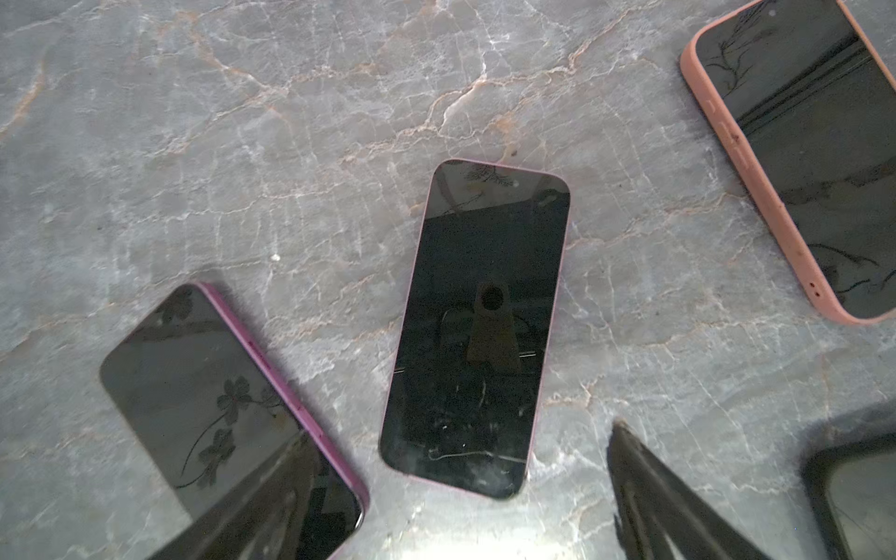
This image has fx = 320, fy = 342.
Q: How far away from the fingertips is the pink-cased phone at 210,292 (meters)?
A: About 0.151 metres
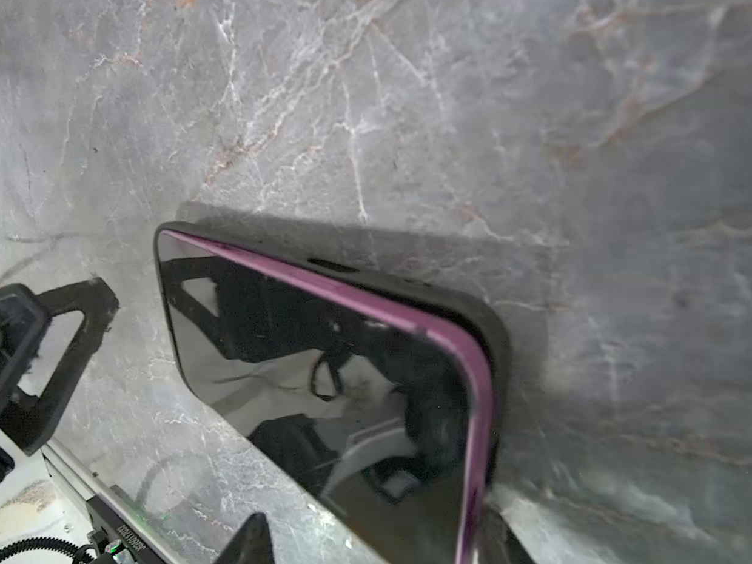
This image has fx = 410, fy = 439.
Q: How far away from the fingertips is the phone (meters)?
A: About 0.040 metres
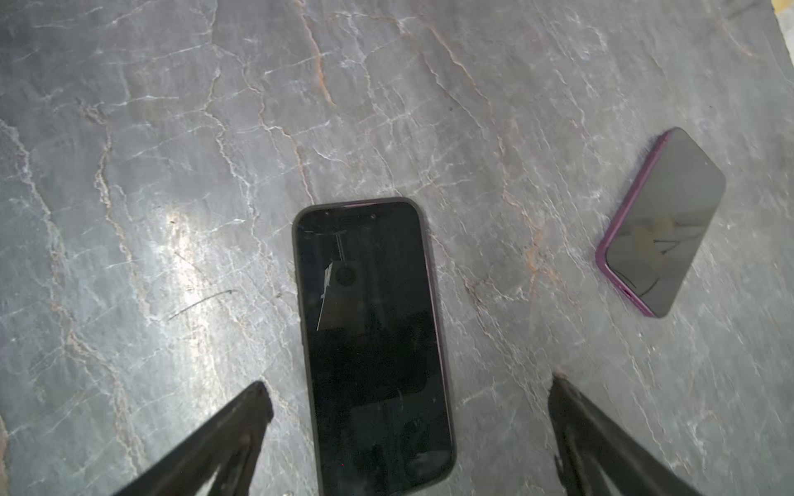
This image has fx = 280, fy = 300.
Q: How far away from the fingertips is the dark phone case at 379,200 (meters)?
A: About 0.100 metres
